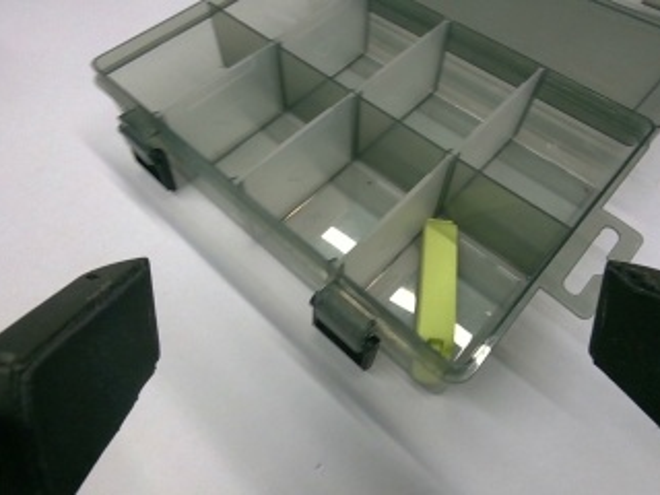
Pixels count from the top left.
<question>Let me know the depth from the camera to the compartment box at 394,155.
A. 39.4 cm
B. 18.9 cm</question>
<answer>B.</answer>
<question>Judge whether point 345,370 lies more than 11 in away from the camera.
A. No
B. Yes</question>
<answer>A.</answer>
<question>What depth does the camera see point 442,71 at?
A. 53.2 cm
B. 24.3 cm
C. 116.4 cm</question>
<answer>B.</answer>
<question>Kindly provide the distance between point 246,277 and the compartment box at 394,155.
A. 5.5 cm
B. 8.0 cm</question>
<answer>B.</answer>
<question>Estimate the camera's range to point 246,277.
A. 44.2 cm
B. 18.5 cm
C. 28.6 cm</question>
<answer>B.</answer>
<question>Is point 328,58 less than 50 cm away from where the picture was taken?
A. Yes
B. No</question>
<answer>A.</answer>
